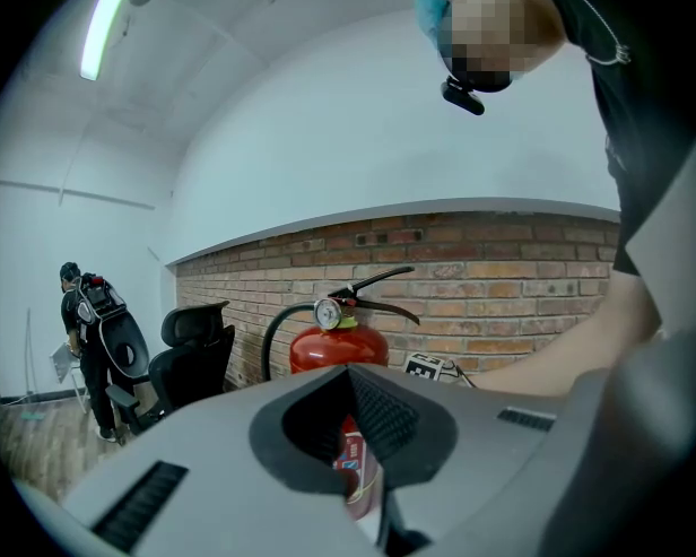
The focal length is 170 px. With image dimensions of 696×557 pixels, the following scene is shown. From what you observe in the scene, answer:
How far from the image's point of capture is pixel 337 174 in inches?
18.90

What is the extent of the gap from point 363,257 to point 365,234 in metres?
0.08

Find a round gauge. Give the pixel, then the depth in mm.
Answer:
(328,313), 197 mm

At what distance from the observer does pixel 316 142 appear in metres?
0.51

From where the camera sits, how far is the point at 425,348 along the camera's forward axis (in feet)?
1.66

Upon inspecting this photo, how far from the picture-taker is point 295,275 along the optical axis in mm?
731

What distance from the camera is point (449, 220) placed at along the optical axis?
0.49 m

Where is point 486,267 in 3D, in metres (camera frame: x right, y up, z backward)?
(0.424, 0.035, -0.441)

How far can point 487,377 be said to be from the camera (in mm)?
415

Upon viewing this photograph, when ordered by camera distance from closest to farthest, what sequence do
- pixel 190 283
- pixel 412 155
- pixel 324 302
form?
pixel 324 302 → pixel 412 155 → pixel 190 283

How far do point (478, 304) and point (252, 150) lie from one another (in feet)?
3.81

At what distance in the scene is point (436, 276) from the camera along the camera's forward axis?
0.50m

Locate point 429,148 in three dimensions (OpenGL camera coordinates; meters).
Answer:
(0.219, 0.347, -0.367)

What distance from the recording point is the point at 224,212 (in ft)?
2.49

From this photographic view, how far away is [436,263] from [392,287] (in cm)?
16.2

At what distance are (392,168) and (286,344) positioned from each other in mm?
802

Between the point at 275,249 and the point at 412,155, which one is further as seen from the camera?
the point at 275,249

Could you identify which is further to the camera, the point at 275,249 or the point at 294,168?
the point at 275,249
